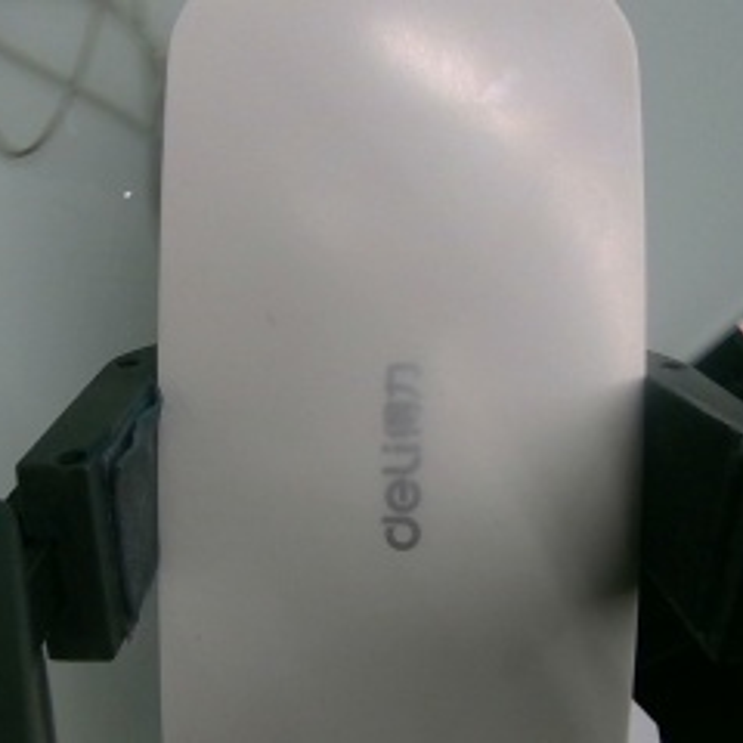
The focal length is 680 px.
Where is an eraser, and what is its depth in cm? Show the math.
Pixel: (400, 357)
Edges: (162, 371), (645, 371)
Span in the image = 645 - 162 = 483 px
Actual span ~ 6.3 cm
Distance from the camera = focal length * actual span / span in the image = 680 * 6.3 / 483 = 8.9 cm
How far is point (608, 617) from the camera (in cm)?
8.6
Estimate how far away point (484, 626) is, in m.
0.086
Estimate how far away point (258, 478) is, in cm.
8.7
